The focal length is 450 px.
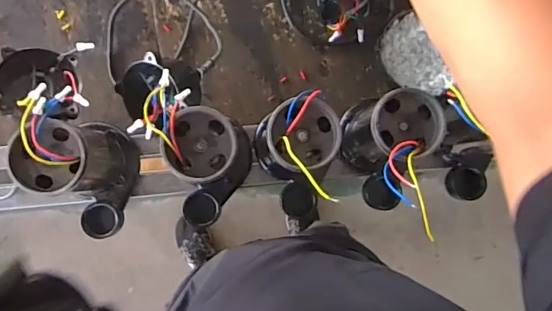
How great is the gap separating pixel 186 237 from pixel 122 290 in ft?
0.94

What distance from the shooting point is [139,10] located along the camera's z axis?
725mm

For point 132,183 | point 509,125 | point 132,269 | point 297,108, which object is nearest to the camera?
point 509,125

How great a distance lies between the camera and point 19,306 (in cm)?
22.6

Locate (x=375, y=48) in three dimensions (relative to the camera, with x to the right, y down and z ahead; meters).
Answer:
(0.160, -0.172, 0.720)

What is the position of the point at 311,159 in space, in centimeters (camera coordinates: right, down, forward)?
(4.6, 0.5, 57.2)

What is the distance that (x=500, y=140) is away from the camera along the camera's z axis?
0.33 m

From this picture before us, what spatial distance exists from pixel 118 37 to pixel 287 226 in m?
0.89

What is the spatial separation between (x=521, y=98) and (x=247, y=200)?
1.22 meters

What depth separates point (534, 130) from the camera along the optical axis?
0.30m

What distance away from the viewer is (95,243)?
56.47 inches

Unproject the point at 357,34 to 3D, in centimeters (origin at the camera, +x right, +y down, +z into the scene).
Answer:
(13.2, -19.6, 72.5)

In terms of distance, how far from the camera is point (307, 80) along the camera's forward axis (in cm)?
73.3

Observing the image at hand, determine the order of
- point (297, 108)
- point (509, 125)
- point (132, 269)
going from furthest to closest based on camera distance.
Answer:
point (132, 269) → point (297, 108) → point (509, 125)

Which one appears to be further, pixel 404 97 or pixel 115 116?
pixel 115 116

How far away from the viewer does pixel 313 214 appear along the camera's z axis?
4.781 feet

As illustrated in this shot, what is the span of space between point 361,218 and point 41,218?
3.324 ft

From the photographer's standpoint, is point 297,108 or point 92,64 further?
point 92,64

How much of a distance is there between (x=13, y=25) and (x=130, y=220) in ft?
2.76

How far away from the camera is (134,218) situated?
4.759 feet

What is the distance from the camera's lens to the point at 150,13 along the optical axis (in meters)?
0.72

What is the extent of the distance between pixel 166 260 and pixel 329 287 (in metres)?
1.15

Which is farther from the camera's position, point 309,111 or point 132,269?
point 132,269
